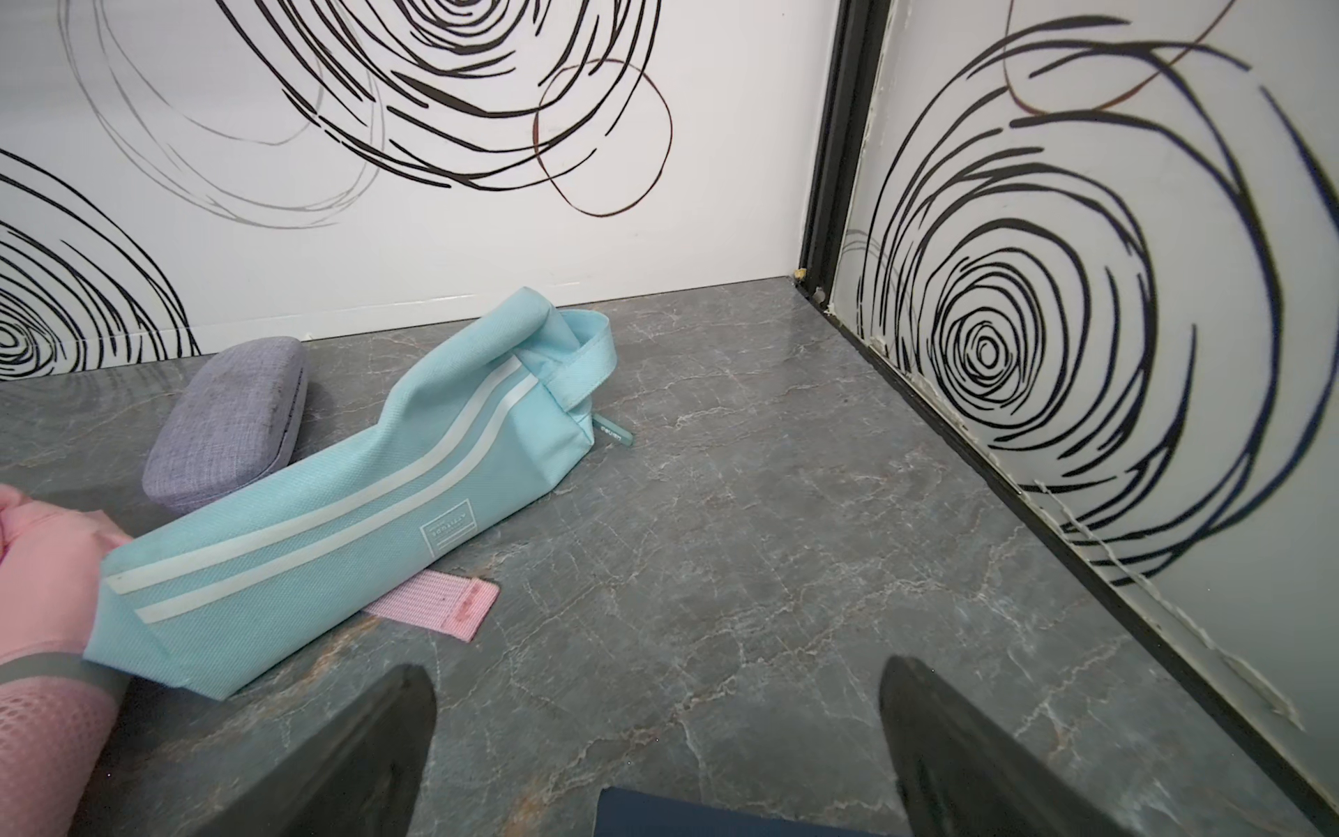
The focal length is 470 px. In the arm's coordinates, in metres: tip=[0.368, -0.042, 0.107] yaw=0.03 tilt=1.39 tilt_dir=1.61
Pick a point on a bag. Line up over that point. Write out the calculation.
Bag: pixel (216, 594)
Spot straight below the gripper: (664, 814)
Offset right in the image ~ -0.158 m
Offset up in the image ~ 0.056 m
Image right, in the arm's axes = (cos(yaw), sin(yaw)) = (cos(0.03), sin(0.03)) = (1.000, 0.030)
Image up, in the arm's axes = (-sin(yaw), cos(yaw)) = (-0.030, 1.000)
Move = offset right * image right + offset up * image up = -0.158 * (1.000, 0.030) + 0.056 * (-0.030, 1.000) = (-0.160, 0.051) m
Goal = tip + move = (0.368, -0.042) + (-0.160, 0.051) = (0.208, 0.009) m
Distance to move = sqrt((-0.160)**2 + 0.051**2) = 0.168 m
Lined up before the move (within 0.02 m)? 0.168 >= 0.02, so no
